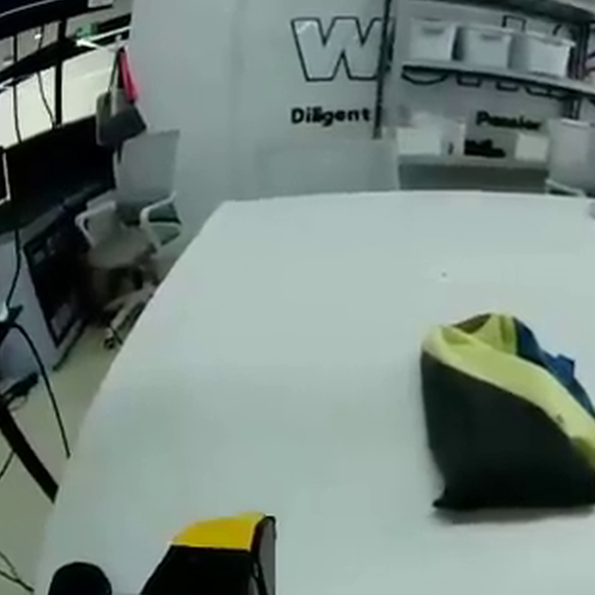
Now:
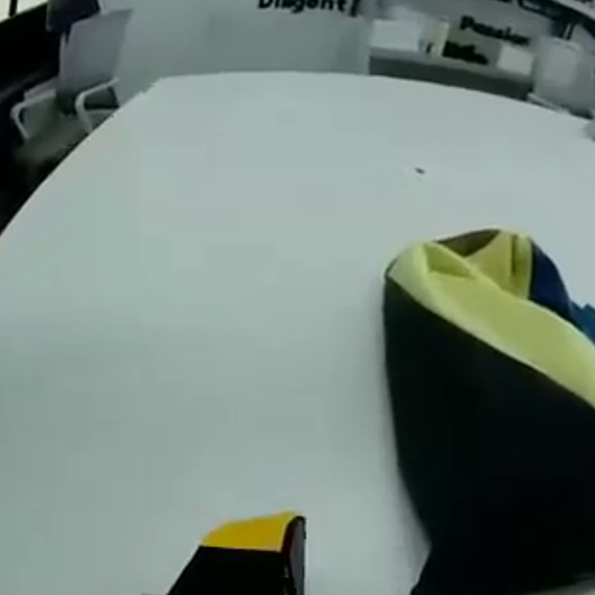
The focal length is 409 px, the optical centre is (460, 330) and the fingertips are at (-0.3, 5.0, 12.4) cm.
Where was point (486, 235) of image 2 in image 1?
[483, 318]
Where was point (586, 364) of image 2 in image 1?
[551, 393]
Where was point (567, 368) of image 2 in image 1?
[539, 396]
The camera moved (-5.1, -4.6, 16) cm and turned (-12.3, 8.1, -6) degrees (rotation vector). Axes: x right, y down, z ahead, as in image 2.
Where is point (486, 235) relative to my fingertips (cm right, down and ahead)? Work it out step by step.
Same point in image 1: (483, 318)
Lens distortion: small
Without the rotation = (483, 318) rotated by (12.3, -8.1, 6) degrees = (431, 228)
Parallax in x = 431 − 486 = -55 px
Pixels from centre = 431 − 460 = -29 px
Depth = (focal length × move right − pixels from centre × move ahead) / parallax = (409 × (-5.1) − (-29) × 16) / (-55) = (-2085.9 − (-464)) / (-55) = -1621.9 / (-55) = 29.5 cm
Right of the camera = (x − centre x) × depth / focal length = (486 − 460) × 29.5 / 409 = 1.9 cm
Down from the camera = (y − centre y) × depth / focal length = (235 − 330) × 29.5 / 409 = -6.9 cm
From the fingertips = (right, down, depth) − fingertips = (1.9, -6.9, 29.5) − (-0.3, 5.0, 12.4) = (2.2, -11.9, 17.1) cm
Between the fingers? no
